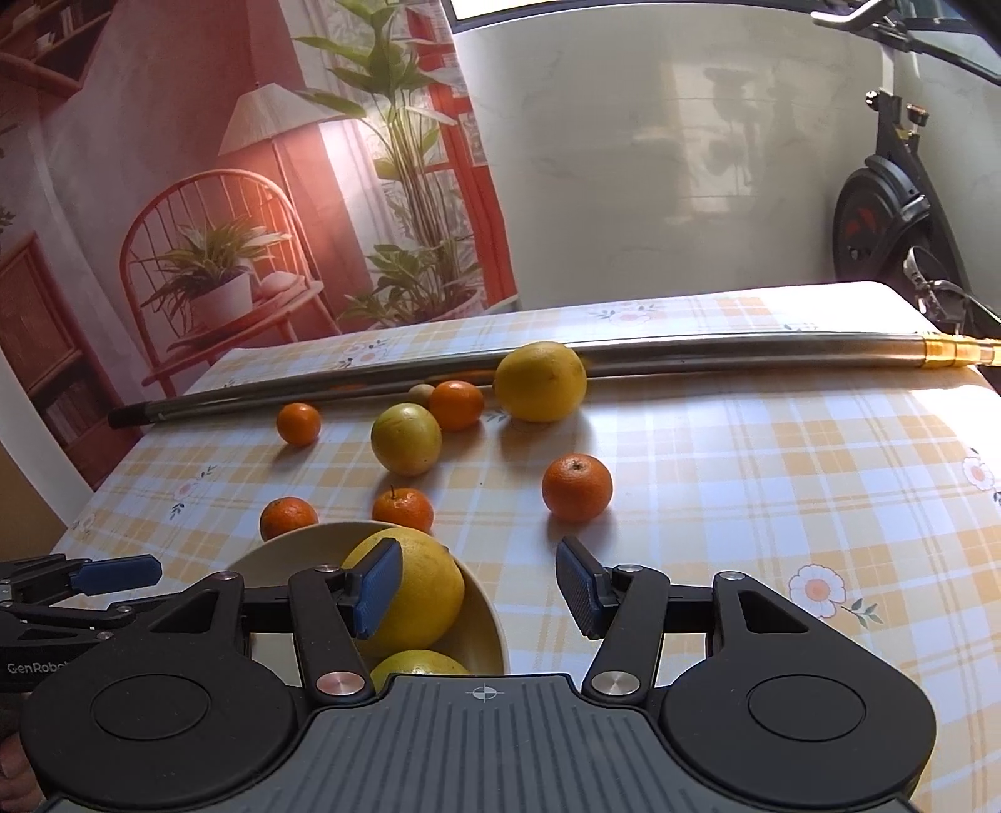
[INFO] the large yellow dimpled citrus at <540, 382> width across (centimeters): 6.2
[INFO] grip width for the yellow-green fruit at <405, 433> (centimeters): 4.6
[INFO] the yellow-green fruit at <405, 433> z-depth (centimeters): 29.0
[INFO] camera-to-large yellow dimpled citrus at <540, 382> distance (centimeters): 29.2
